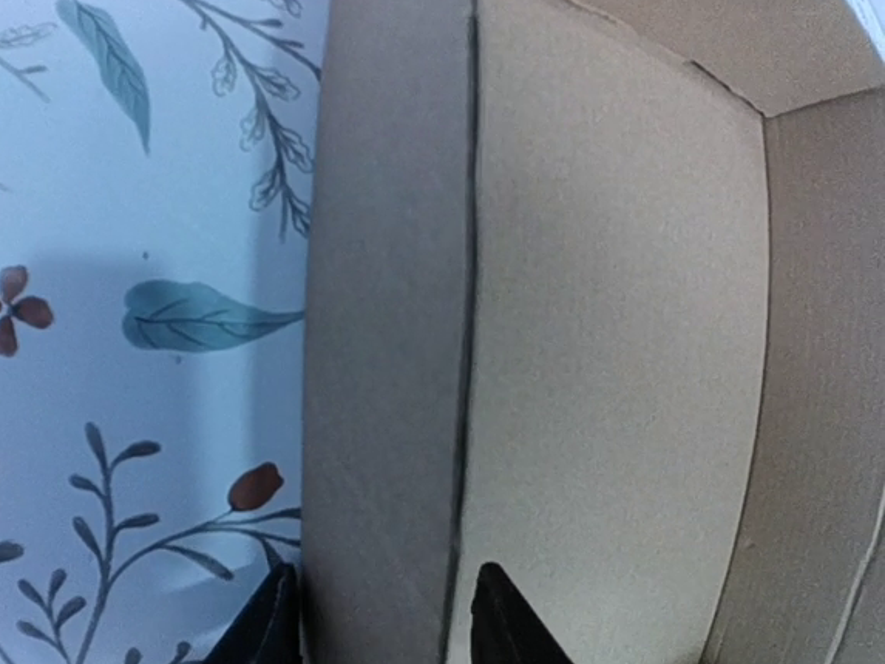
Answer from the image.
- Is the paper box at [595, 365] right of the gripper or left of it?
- right
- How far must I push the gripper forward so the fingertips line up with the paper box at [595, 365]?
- 3.8cm more.
